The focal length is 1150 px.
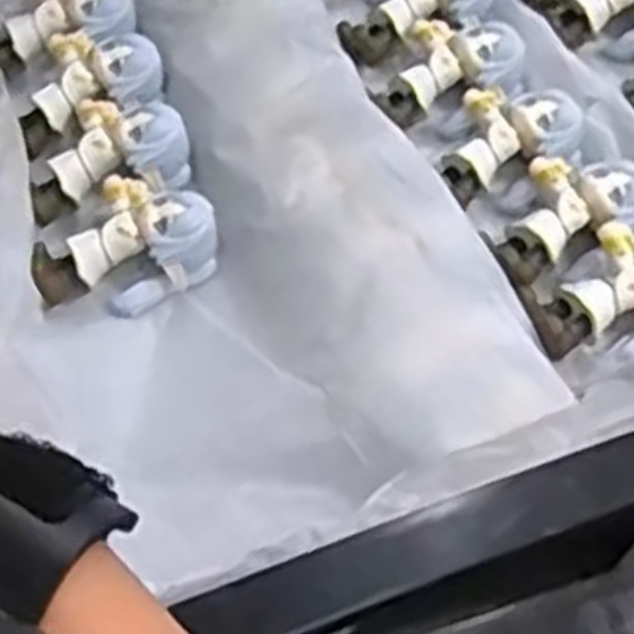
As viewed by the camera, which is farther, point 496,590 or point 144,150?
point 144,150

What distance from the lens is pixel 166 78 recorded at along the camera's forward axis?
426mm

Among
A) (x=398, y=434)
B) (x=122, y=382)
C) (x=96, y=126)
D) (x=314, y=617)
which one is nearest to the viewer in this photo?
(x=314, y=617)

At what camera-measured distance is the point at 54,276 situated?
1.253ft

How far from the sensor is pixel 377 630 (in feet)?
0.825

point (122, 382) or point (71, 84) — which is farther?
point (71, 84)

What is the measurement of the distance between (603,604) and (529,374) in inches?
4.09

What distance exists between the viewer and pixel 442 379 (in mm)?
340

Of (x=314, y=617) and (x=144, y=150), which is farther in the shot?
(x=144, y=150)

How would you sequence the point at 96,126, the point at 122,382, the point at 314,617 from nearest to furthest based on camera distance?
the point at 314,617, the point at 122,382, the point at 96,126

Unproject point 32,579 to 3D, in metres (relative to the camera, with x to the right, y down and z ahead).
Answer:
(-0.050, 0.046, 0.201)

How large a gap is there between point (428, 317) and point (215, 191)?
95 millimetres

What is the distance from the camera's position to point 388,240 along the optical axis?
36.4 cm

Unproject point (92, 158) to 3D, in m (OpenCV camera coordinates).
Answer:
(-0.080, -0.056, 0.401)

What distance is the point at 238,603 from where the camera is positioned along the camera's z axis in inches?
9.91

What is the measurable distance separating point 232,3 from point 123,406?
0.168 metres

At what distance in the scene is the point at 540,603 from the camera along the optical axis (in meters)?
0.252

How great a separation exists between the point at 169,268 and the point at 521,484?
161mm

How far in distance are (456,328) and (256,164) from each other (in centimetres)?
9.8

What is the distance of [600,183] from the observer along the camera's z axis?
39.1cm

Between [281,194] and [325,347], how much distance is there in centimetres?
6.2

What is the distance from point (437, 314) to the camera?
1.151 feet

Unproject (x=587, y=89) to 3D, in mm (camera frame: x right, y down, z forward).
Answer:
(98, -83, 420)
